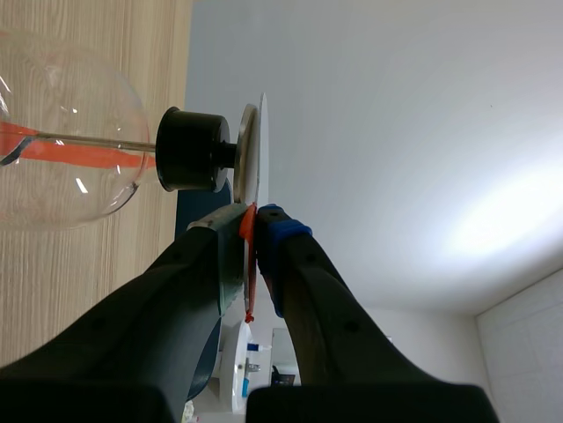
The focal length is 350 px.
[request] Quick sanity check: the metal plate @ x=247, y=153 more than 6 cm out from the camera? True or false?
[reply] true
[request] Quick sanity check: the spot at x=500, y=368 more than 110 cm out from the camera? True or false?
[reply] true
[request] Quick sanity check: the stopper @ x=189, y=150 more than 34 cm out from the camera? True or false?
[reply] false
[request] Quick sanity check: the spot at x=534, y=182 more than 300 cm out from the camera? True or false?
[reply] false
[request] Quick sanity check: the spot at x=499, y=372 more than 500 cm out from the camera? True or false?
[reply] false
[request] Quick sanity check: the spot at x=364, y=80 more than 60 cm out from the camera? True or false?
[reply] true
